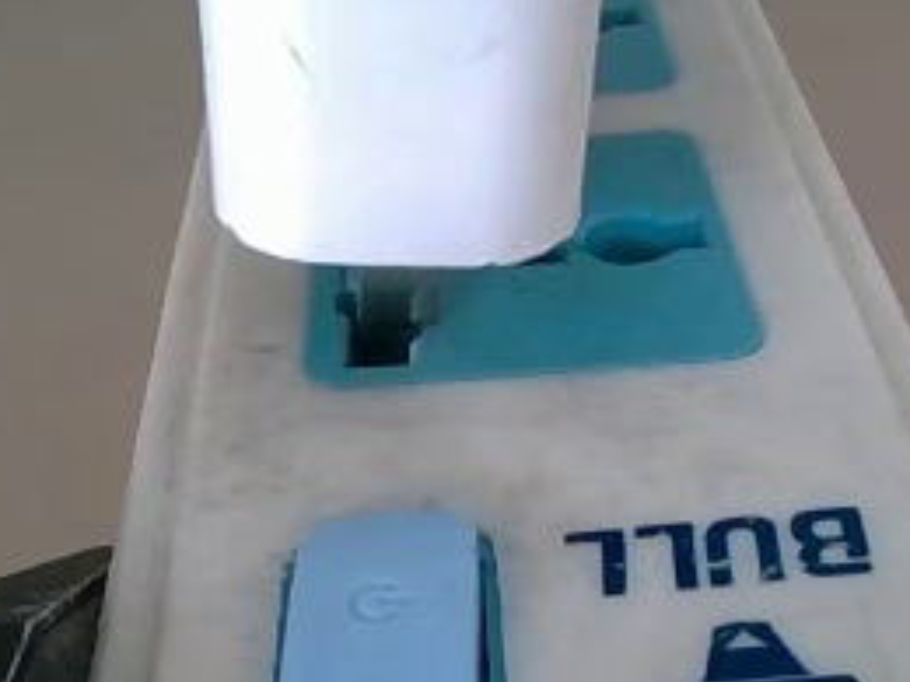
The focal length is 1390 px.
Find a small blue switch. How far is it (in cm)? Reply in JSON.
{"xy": [379, 666], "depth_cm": 7.2}
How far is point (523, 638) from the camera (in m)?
0.078
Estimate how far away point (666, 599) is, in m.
0.079
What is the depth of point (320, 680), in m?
0.072
